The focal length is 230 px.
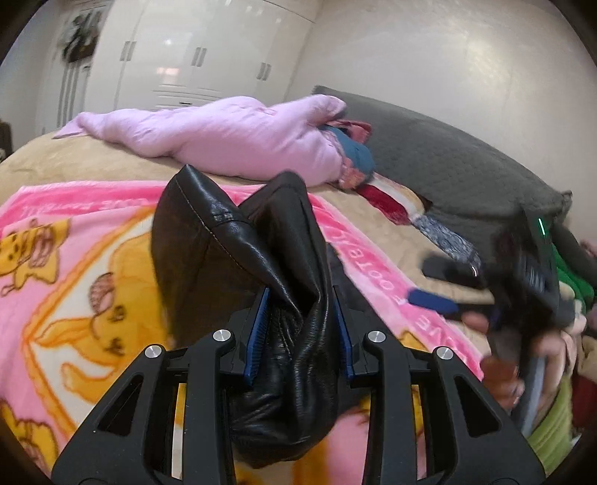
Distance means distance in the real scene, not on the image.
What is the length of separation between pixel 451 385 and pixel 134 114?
3.910 feet

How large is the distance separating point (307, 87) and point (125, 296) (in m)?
2.653

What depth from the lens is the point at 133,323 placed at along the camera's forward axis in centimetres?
23.0

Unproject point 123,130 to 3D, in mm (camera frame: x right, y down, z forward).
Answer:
(-749, -462, 690)

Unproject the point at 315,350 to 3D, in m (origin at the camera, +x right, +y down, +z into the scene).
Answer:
(0.007, 0.046, 0.085)

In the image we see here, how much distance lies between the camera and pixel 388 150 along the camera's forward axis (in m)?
1.319

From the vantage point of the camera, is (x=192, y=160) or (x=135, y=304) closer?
(x=135, y=304)

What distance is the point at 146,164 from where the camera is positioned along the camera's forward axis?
0.676m

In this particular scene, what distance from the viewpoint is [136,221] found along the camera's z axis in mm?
387

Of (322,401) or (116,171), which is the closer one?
(322,401)

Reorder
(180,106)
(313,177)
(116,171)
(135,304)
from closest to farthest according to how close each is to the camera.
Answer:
(135,304)
(116,171)
(313,177)
(180,106)

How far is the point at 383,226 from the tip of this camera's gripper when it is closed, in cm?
78.8

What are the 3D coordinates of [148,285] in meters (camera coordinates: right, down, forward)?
(-0.228, 0.073, 0.290)

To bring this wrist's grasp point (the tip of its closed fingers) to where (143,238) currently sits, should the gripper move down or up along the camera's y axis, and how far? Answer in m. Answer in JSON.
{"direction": "up", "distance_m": 0.032}

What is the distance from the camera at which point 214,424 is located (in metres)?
0.039

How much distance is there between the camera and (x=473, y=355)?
13.36 inches

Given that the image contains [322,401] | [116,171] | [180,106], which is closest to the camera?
[322,401]

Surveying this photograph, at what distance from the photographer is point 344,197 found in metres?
1.003

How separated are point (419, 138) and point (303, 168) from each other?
0.851 m

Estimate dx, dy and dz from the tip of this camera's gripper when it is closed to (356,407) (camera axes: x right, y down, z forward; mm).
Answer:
(74, 182, 97)

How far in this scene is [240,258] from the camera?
0.119 meters

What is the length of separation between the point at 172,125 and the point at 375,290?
2.714 feet

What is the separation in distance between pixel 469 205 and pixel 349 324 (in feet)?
4.018

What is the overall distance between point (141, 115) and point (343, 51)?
2027 millimetres

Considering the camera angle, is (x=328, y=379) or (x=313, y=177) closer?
(x=328, y=379)

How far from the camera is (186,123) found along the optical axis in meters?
0.655

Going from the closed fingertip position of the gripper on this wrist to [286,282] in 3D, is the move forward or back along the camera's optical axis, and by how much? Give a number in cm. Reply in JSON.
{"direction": "back", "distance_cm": 2.1}
